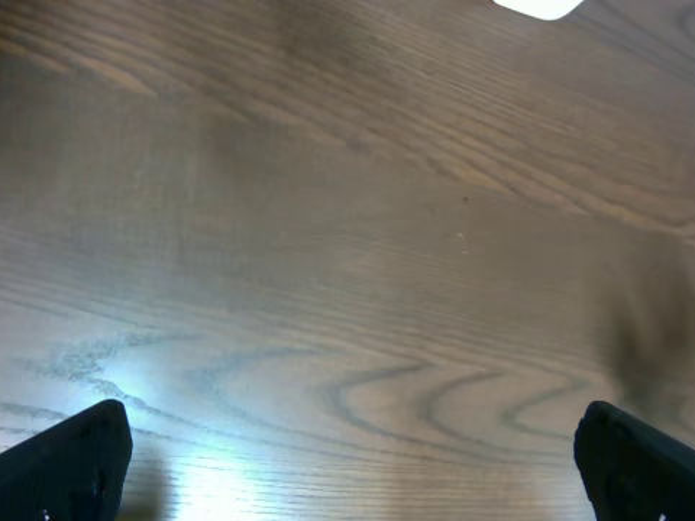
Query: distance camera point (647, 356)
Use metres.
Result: 0.54 m.
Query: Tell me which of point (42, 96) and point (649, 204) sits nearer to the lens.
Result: Point (42, 96).
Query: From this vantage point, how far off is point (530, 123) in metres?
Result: 0.49 m.
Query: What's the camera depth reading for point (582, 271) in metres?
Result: 0.51 m.
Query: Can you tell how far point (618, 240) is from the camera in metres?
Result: 0.53 m.
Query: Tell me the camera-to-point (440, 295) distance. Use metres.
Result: 0.46 m.
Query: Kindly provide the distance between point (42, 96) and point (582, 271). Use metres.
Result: 0.53 m.
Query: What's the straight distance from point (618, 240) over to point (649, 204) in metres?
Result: 0.06 m.
